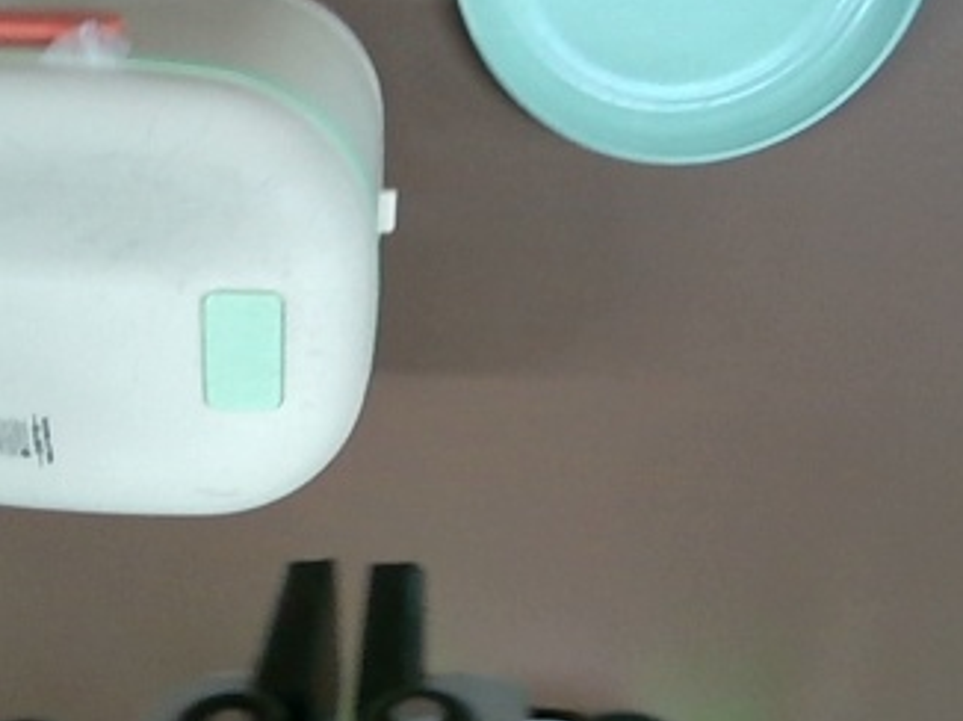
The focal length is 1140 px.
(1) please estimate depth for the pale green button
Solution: The pale green button sits about 358 mm away.
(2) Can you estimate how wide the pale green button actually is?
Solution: 25 mm wide.
